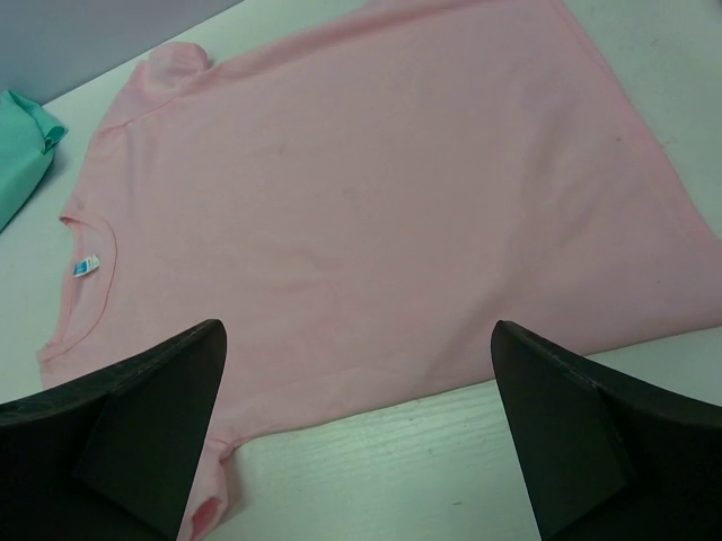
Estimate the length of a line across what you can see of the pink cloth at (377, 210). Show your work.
Real span ≈ 59.2 cm
Edges: (46, 347), (631, 106)
Span in the image = √((631 − 46)² + (347 − 106)²) = 633 px
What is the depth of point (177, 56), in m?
0.58
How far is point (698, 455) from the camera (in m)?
0.06
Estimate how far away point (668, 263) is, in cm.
27.8
